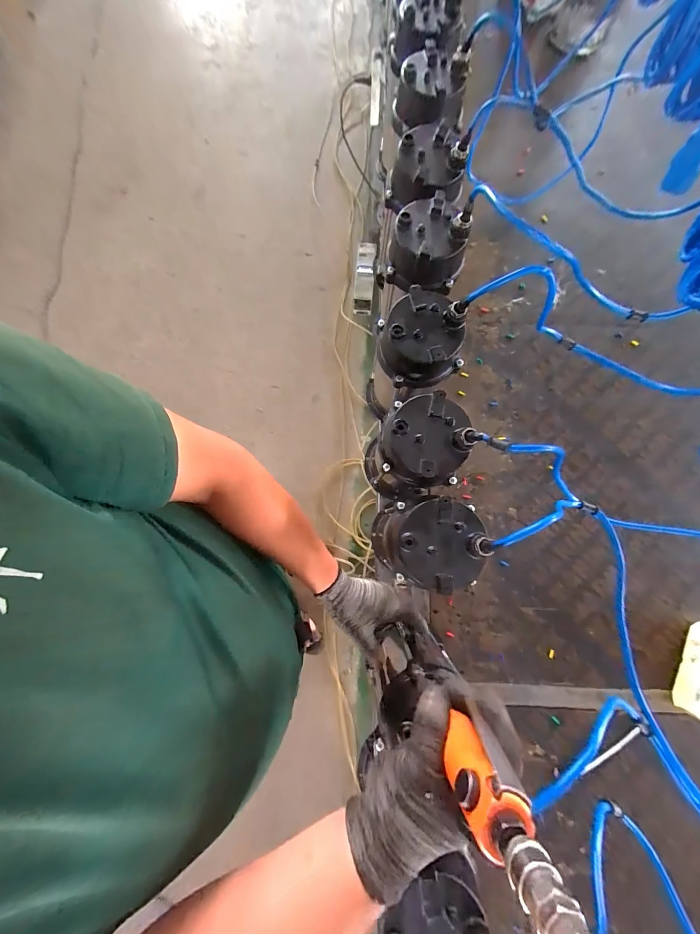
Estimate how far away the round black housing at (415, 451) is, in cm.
44.1
